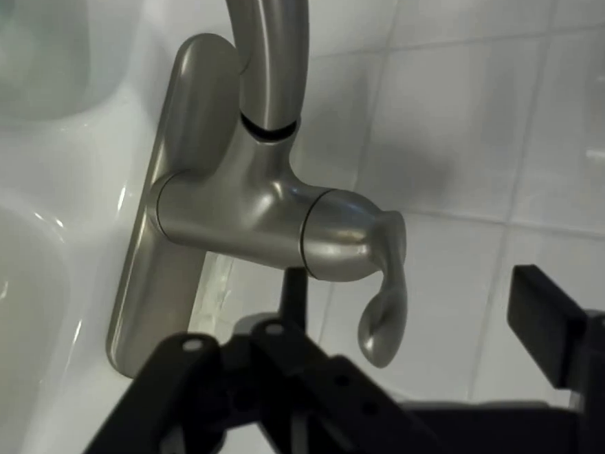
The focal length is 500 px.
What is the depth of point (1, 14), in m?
0.439
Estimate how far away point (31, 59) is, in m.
0.442
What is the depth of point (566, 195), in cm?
26.3
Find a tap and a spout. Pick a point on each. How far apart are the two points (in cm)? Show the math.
Tap: pixel (237, 210), depth ≈ 28.4 cm
Spout: pixel (268, 3), depth ≈ 18.8 cm
Offset across the image ≈ 7.8 cm
Depth offset = 28.4 - 18.8 = 9.6 cm
Distance = sqrt(offset across the image^2 + depth offset^2) = sqrt(7.8^2 + 9.6^2) = 12.4 cm
